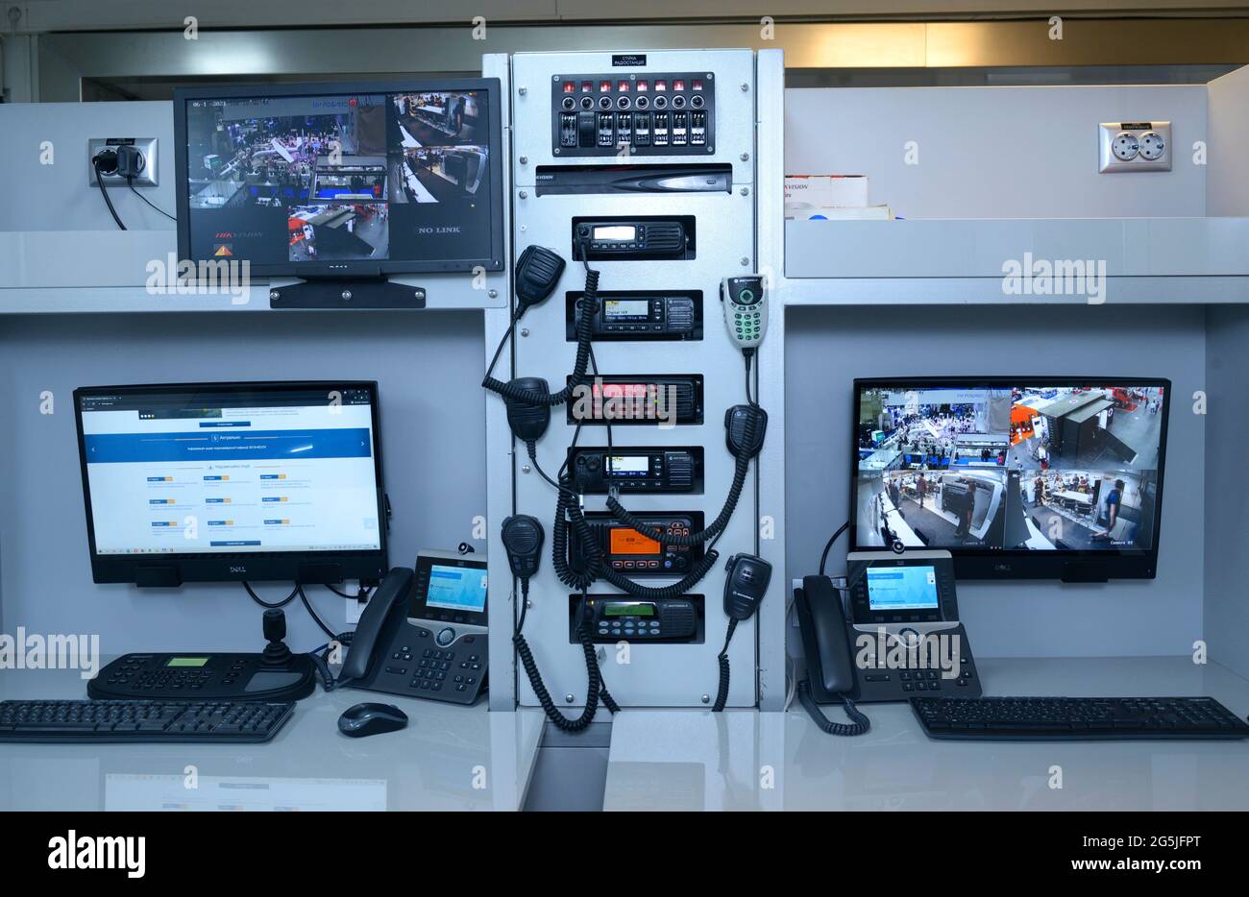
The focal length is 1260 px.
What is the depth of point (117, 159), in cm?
202.8
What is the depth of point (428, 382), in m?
2.07
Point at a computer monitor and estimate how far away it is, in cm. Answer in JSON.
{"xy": [341, 178], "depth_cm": 178.9}
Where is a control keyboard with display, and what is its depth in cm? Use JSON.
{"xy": [204, 677], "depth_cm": 189.9}
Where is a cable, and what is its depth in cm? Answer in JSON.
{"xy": [541, 688], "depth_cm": 180.2}
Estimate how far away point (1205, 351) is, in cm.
205.0
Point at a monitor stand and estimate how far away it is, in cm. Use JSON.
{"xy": [346, 294], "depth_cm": 181.4}
